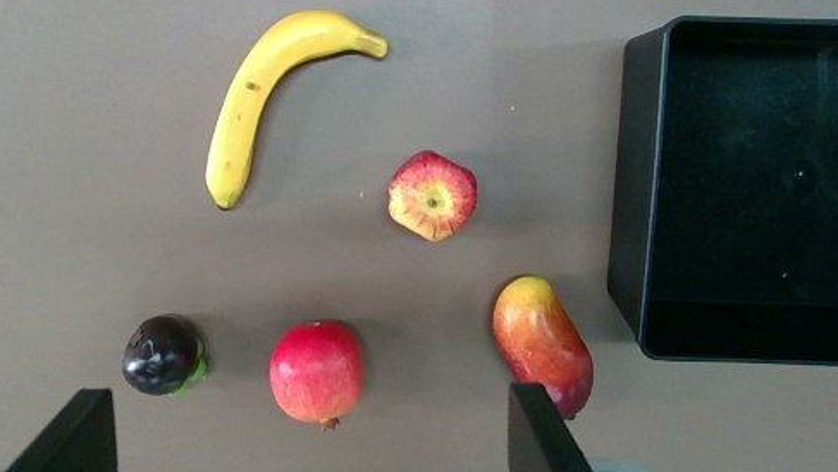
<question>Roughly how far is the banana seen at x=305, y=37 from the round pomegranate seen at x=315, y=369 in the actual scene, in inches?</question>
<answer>Roughly 10.1 inches.</answer>
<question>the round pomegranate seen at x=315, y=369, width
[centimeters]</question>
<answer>Roughly 7.2 centimeters.</answer>
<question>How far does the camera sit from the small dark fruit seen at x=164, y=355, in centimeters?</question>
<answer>Roughly 53.3 centimeters.</answer>
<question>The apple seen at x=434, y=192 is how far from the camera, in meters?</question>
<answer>Roughly 0.501 meters.</answer>
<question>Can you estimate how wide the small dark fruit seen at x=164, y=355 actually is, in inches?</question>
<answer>Roughly 2.5 inches.</answer>
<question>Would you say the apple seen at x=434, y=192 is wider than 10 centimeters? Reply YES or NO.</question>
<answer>NO.</answer>
